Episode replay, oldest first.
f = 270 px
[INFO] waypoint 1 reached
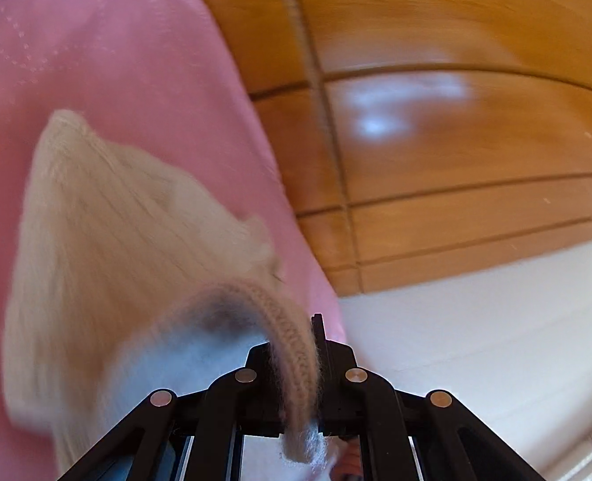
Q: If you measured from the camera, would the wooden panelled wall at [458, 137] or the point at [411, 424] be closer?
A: the point at [411, 424]
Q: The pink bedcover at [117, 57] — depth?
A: 12.6 centimeters
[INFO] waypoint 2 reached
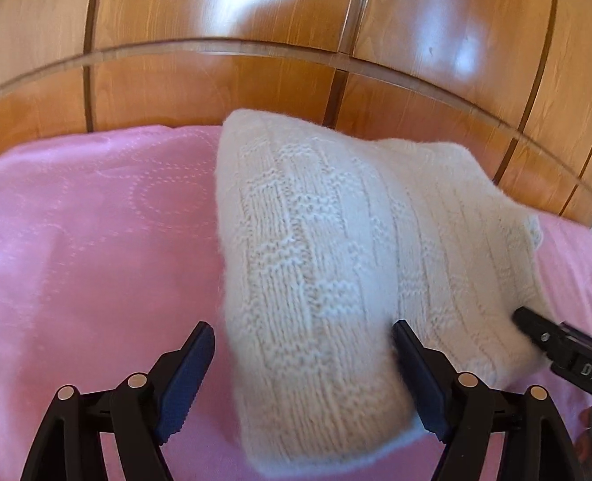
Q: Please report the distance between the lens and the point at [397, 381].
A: 8.3 centimeters
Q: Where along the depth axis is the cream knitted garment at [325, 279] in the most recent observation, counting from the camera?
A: 9.5 centimeters
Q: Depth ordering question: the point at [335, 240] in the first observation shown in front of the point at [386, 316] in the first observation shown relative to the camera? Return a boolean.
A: true
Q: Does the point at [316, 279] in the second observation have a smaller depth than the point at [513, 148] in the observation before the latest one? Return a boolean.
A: true
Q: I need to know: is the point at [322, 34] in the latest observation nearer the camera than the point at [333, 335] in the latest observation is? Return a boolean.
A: false
